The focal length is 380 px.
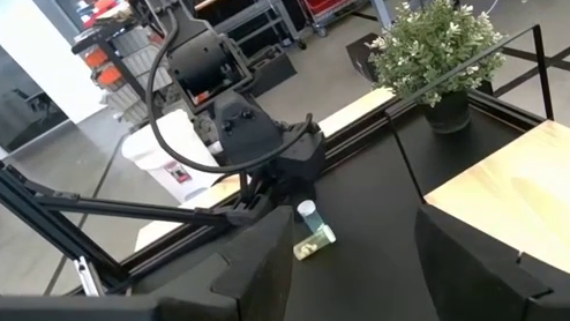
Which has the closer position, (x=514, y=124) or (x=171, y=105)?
(x=514, y=124)

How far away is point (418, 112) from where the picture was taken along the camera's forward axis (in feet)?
2.261

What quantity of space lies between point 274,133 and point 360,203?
9.70 inches

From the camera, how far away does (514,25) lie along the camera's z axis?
2435 millimetres

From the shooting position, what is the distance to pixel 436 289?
8.7 centimetres

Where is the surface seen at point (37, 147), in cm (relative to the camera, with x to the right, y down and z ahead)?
(-333.8, -18.2, 532.3)

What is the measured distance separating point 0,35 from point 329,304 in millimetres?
5393

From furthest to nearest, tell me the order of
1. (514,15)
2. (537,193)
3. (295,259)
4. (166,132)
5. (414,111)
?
(514,15) > (166,132) > (414,111) > (295,259) > (537,193)

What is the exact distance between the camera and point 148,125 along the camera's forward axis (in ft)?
8.163

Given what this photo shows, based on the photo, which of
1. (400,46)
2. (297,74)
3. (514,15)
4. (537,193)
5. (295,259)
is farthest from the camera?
(297,74)

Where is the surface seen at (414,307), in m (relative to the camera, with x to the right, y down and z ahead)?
(0.145, 0.164, 0.405)

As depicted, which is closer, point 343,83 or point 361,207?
point 361,207

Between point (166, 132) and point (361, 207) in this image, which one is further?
point (166, 132)

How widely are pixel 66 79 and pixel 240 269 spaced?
5.519 meters

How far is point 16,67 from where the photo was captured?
4658 mm

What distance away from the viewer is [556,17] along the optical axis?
224.7 cm

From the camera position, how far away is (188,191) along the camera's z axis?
2523 millimetres

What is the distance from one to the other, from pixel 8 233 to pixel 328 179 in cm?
428.2

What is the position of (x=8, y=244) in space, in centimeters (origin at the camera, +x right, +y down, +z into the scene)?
(-253.6, 77.0, 365.6)

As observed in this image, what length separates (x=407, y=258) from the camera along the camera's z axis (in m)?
0.459

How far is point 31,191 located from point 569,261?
0.715 meters

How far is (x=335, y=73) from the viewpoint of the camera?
3.307 metres

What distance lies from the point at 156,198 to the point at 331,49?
7.440 feet
